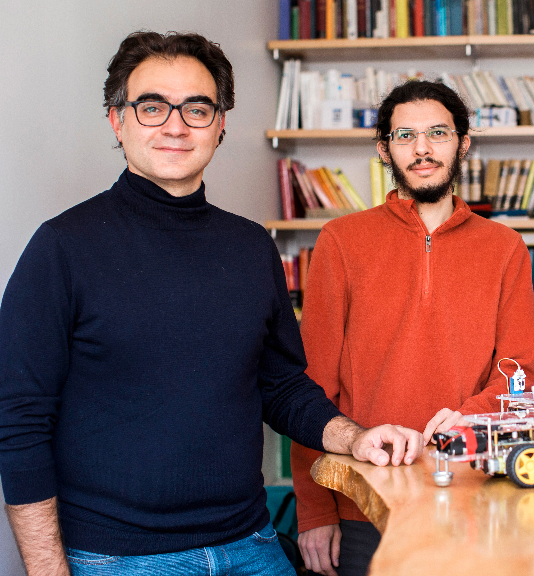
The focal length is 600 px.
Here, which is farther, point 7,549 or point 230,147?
point 230,147

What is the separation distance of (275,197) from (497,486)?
2.49 m

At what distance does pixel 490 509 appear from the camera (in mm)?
832

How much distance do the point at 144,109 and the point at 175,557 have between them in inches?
34.6

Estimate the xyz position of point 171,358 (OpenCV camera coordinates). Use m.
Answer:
(-0.18, 0.13, 1.14)

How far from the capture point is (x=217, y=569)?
1.14 m

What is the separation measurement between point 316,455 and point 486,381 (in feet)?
1.55

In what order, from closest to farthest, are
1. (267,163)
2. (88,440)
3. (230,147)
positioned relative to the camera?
(88,440) → (230,147) → (267,163)

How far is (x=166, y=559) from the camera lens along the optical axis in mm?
1098

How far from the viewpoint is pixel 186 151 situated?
1.25 m

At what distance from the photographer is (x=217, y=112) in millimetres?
1310

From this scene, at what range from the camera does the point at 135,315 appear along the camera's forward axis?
113 cm

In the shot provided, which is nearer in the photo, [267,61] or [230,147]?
[230,147]

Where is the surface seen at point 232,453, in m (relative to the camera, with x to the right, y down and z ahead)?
(-0.07, 0.33, 1.18)

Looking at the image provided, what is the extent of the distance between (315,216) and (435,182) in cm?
170

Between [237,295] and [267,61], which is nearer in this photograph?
[237,295]

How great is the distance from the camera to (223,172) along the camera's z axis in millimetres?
2461

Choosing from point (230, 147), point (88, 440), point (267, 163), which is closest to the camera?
point (88, 440)

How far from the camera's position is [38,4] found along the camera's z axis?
51.2 inches

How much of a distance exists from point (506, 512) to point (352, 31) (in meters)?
2.90

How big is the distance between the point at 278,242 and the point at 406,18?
53.3 inches

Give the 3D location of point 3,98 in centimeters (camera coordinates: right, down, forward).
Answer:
(-53, -38, 120)

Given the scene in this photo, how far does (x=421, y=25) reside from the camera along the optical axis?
3.15m
